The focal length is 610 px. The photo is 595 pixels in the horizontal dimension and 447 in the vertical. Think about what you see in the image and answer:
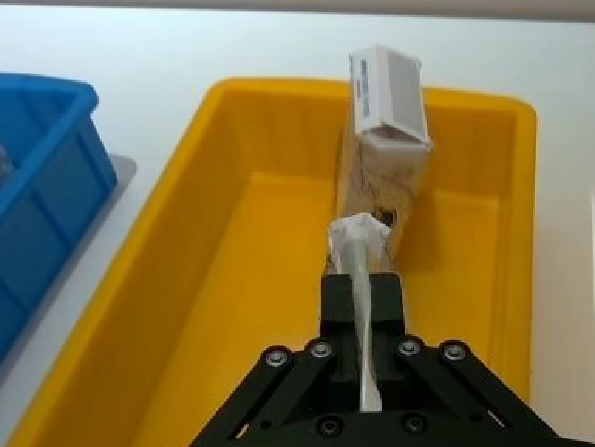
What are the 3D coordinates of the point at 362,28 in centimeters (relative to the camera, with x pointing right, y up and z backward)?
(5.3, 15.8, -48.3)

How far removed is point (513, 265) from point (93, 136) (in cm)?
25.7

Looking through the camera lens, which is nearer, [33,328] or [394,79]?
[394,79]

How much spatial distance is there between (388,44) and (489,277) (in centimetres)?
22.6

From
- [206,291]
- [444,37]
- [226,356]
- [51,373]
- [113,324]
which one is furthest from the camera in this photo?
[444,37]

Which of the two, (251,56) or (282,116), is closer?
(282,116)

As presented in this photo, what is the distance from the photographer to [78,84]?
0.362m

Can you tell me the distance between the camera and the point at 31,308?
34.4 centimetres

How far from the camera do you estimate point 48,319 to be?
13.62 inches

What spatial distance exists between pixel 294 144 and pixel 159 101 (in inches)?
5.79

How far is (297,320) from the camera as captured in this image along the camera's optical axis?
31.9 cm

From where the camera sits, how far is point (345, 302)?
0.163m

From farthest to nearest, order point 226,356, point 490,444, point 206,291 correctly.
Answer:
1. point 206,291
2. point 226,356
3. point 490,444

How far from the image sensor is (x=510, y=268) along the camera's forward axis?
9.72 inches

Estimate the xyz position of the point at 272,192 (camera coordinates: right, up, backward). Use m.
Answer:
(-0.015, 0.019, -0.378)

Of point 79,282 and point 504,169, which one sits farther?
point 79,282

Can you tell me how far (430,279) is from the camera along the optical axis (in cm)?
32.5

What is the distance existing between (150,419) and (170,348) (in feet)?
0.117

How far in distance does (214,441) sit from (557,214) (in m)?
0.281

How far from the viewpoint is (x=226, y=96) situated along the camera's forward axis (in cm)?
34.2

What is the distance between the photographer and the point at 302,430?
120mm

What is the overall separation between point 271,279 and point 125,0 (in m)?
0.346

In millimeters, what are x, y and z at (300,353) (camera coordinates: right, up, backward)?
(1, -32, -153)
